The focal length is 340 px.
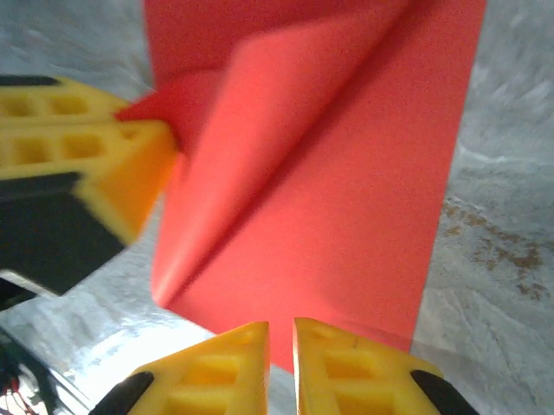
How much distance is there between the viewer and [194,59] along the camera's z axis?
107 millimetres

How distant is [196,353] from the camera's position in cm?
7.2

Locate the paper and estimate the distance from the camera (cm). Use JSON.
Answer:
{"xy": [346, 199], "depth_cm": 9.0}

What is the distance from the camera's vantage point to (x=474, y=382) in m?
0.08

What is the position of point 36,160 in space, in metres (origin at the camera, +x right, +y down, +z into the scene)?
(-0.068, -0.013, 0.094)

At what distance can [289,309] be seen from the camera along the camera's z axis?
0.11 metres

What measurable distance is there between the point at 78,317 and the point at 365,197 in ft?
0.77

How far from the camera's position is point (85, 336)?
0.780ft

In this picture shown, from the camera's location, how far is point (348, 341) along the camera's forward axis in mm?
76

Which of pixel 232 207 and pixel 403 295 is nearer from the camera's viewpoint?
pixel 403 295

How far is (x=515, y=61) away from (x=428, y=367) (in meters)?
0.06

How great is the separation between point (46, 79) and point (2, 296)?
0.07 meters

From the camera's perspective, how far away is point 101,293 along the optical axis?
7.86 inches

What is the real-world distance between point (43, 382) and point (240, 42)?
39.2 cm

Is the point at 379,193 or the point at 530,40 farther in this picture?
the point at 379,193

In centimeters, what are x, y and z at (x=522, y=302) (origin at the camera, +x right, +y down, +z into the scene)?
(5.3, 2.1, 7.3)

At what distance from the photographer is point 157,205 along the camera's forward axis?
0.464ft

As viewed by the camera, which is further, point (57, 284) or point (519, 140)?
point (57, 284)
